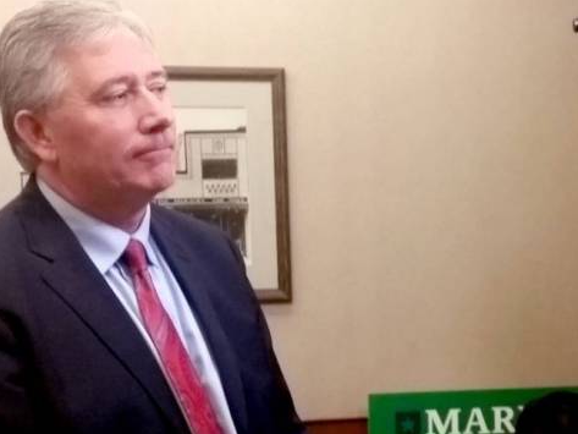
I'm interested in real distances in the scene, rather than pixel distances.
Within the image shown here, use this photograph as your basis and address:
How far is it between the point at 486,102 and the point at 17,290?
124 centimetres

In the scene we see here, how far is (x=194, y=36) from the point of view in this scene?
192cm

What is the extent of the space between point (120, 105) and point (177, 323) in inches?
12.1

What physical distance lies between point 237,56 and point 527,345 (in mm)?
910

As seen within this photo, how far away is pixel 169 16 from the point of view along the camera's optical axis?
6.24 feet

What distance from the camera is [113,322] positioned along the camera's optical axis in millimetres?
1144

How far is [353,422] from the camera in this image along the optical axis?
2.01 meters

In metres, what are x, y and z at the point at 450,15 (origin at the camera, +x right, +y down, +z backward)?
(0.35, -0.44, -2.00)

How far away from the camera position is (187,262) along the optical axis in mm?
1345

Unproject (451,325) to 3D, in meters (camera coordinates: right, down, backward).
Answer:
(0.36, 0.24, -2.04)

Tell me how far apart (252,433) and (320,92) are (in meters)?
0.88

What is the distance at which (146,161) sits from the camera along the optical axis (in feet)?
3.88

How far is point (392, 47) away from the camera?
1981 millimetres

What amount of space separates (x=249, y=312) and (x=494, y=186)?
33.8 inches

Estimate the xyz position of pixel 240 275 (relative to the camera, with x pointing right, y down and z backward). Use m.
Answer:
(-0.08, 0.09, -1.42)

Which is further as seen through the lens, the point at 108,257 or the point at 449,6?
the point at 449,6

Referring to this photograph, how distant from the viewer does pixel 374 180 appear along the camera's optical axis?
1.99 meters

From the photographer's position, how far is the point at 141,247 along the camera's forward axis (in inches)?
49.5

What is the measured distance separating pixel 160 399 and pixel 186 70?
3.06 ft

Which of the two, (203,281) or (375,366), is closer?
(203,281)

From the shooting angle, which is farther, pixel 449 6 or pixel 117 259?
pixel 449 6
